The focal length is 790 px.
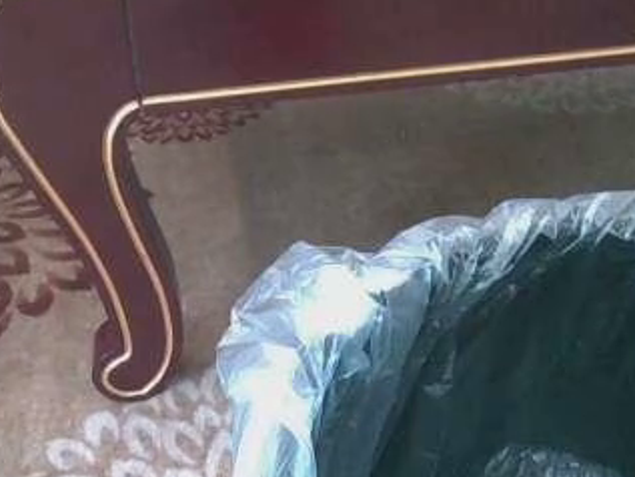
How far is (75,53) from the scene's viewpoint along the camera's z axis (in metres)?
0.58

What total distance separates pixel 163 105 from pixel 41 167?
0.11 meters

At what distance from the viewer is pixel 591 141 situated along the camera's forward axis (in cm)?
120.8

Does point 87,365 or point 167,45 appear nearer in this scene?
point 167,45

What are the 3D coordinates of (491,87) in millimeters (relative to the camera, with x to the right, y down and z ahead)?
(277, -238, 1355)

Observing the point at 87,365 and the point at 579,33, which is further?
the point at 87,365

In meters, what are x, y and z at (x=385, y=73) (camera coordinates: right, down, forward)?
(0.050, -0.123, 0.632)

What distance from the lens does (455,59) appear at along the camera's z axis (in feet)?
2.09

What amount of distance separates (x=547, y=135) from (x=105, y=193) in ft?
2.54

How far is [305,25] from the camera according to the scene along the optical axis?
59.9 cm

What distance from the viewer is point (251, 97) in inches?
24.40

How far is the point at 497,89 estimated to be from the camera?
1.35 meters

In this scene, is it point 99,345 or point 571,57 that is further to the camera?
point 99,345

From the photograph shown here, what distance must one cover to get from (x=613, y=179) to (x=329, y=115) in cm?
42.8

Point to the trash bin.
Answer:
(629,457)

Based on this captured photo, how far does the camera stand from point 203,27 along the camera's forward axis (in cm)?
58.5

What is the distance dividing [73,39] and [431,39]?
0.864ft

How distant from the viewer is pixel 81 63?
58.5cm
